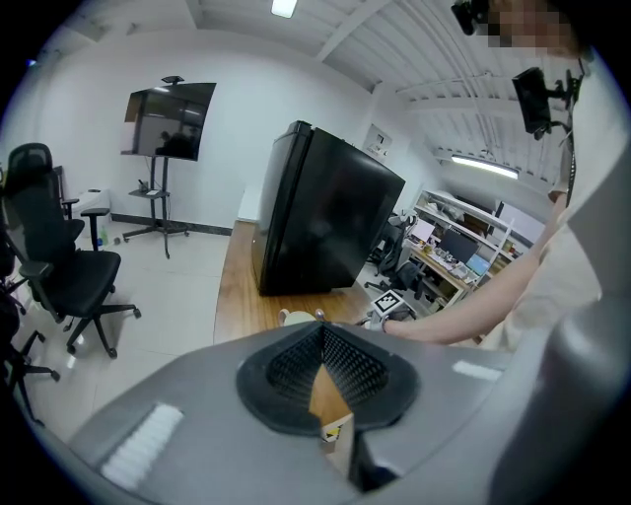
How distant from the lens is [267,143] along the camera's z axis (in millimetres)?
1532

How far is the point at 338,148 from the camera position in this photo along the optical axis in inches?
11.73

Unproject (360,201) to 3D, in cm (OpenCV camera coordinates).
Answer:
(12.0, -13.9, 40.1)

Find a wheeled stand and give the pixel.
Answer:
(165, 176)

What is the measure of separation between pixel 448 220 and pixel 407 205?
921mm

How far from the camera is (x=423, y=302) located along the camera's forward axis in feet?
7.303

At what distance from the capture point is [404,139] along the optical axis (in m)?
1.959

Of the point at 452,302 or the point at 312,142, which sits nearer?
the point at 312,142

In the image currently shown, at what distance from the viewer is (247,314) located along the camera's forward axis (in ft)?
1.248

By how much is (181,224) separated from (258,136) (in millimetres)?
1518

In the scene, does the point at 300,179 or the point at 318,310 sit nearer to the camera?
the point at 300,179

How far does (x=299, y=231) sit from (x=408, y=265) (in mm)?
1483

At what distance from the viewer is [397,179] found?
0.408 metres

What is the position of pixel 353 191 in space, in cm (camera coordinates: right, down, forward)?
(9.5, -15.7, 37.5)

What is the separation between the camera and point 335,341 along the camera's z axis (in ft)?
0.301

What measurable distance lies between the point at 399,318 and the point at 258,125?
7.078ft

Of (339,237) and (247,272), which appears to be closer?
(339,237)

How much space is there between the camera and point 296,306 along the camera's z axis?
1.555 feet
